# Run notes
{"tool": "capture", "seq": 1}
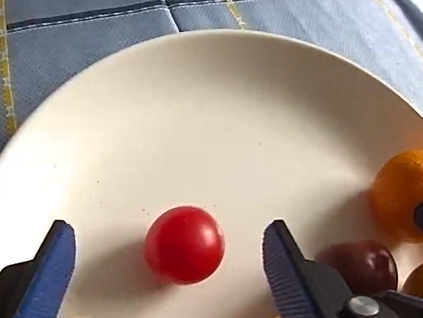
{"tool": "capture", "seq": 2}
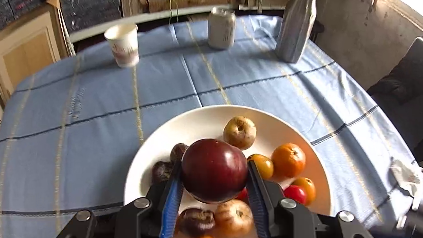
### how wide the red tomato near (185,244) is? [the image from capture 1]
The physical width of the red tomato near (185,244) comes out to 3.2 cm.

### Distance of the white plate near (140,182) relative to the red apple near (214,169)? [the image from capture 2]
The red apple near (214,169) and the white plate near (140,182) sit about 15.8 cm from each other.

